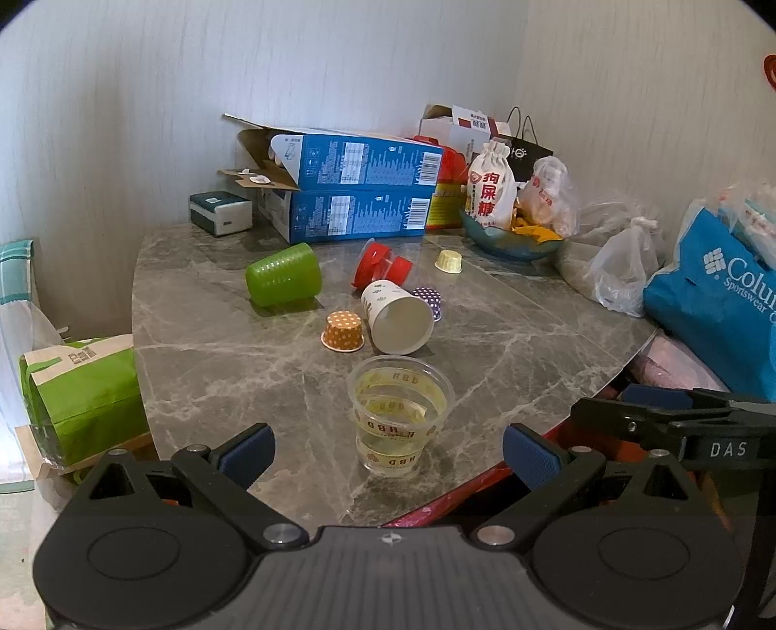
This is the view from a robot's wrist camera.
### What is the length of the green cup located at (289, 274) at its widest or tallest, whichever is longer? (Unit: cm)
Around 9.2 centimeters.

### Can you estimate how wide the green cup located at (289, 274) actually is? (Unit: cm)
Around 6.3 centimeters.

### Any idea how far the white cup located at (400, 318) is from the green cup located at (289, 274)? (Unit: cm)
Around 15.2 centimeters.

